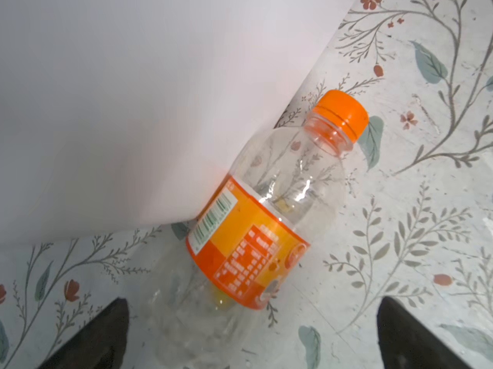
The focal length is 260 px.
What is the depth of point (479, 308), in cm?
14.7
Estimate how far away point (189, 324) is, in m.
0.181
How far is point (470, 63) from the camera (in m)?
0.168
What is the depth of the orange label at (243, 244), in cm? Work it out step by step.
Actual span ~ 5.2 cm
Edges: (202, 214), (286, 276)
Span in the image = sqrt((286 - 202)**2 + (276 - 214)**2) = 104 px
Depth = focal length * actual span / span in the image = 260 * 5.2 / 104 = 13.0 cm
